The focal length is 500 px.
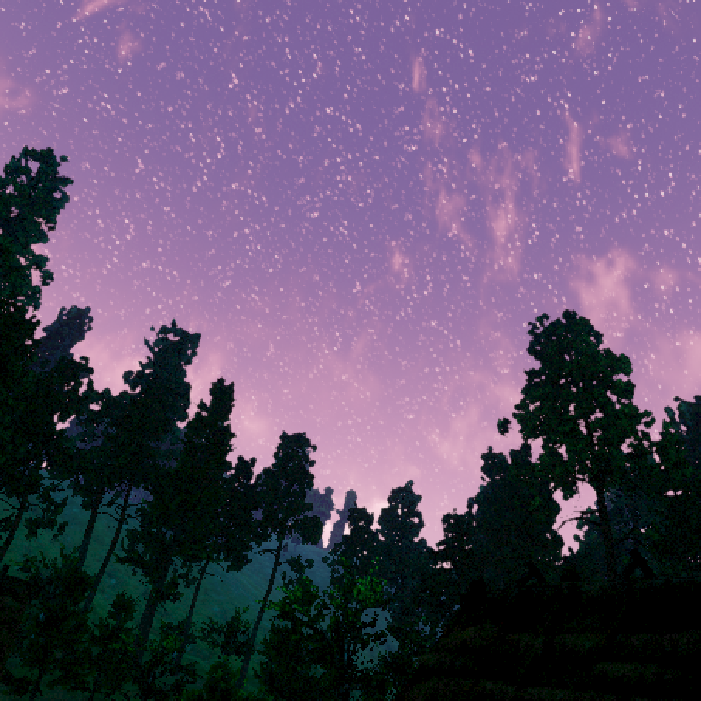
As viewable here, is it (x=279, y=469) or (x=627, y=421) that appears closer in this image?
(x=627, y=421)

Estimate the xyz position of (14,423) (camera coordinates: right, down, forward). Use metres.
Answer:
(-34.24, 7.42, 48.57)

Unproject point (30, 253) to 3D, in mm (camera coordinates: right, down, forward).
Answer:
(-43907, -13304, 64689)

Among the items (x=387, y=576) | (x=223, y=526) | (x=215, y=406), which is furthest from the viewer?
(x=387, y=576)

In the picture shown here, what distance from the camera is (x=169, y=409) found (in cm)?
6439

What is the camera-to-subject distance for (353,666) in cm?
3244

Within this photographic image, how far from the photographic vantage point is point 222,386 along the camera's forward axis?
2585 inches

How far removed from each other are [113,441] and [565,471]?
173 ft

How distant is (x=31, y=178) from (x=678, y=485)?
91.2m

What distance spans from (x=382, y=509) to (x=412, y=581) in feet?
35.1

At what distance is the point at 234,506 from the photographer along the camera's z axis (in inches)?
2357

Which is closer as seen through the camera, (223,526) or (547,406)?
(223,526)

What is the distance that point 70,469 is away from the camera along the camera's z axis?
49452 millimetres

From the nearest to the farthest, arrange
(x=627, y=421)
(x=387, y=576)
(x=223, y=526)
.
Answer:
1. (x=627, y=421)
2. (x=223, y=526)
3. (x=387, y=576)

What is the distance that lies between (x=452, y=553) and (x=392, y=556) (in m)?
11.9

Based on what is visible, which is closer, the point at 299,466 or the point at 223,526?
the point at 223,526

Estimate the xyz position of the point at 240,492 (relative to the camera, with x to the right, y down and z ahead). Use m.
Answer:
(-13.99, 17.90, 62.17)

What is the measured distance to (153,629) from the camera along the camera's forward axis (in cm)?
6790

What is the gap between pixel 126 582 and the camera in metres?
77.5

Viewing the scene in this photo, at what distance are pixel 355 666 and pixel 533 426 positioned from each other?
3897 cm

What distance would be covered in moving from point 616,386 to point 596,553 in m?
24.9

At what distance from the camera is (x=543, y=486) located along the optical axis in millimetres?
68523

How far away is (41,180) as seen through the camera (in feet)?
220
